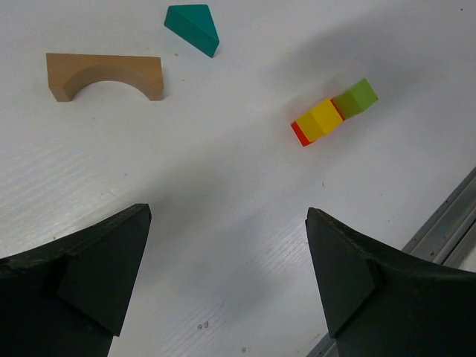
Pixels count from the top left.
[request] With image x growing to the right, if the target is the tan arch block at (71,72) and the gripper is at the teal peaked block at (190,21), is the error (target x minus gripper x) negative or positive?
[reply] negative
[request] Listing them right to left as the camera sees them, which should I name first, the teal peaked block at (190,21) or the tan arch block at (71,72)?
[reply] the teal peaked block
